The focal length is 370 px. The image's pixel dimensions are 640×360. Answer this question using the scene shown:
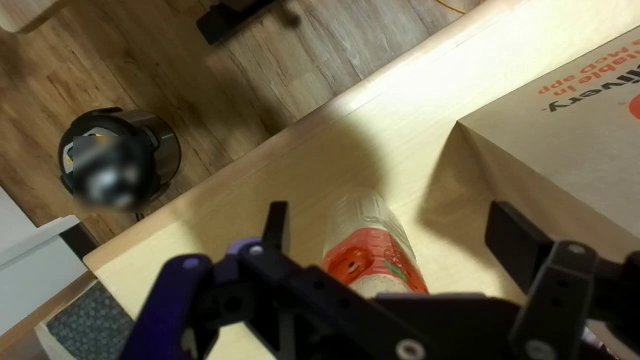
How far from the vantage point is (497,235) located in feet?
0.50

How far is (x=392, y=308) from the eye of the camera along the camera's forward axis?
3.70 inches

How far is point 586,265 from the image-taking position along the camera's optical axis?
4.22 inches

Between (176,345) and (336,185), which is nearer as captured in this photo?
(176,345)

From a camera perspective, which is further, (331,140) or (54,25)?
(54,25)

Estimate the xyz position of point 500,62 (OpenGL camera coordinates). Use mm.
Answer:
(208, 138, -429)

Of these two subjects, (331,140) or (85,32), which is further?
(85,32)

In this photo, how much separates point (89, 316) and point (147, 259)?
0.55m

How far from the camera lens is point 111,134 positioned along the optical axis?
3.291 feet

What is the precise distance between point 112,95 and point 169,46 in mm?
262

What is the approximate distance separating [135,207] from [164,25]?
1.887 feet

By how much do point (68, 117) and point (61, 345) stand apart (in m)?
0.73

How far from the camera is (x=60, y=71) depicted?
1.21 metres

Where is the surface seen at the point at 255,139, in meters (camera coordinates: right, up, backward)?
(-0.226, 0.141, -1.242)

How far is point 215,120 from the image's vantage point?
1231 millimetres

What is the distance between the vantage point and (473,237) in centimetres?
48.8

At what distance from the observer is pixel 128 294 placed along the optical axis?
0.54 m

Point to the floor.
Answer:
[150,60]
